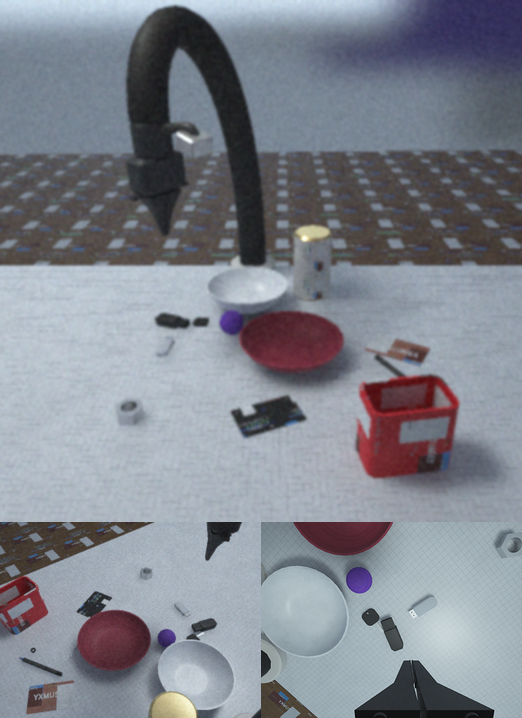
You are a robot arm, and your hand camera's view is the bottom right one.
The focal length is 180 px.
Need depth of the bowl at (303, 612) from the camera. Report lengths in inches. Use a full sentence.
The range from the camera to the bowl at (303, 612) is 12.4 in.
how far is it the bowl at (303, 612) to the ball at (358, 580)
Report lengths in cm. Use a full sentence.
From the bowl at (303, 612) to the ball at (358, 580) it is 12.5 cm.
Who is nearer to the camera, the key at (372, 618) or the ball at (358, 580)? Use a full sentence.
In the comparison between the key at (372, 618) and the ball at (358, 580), the closer to the camera is the ball.
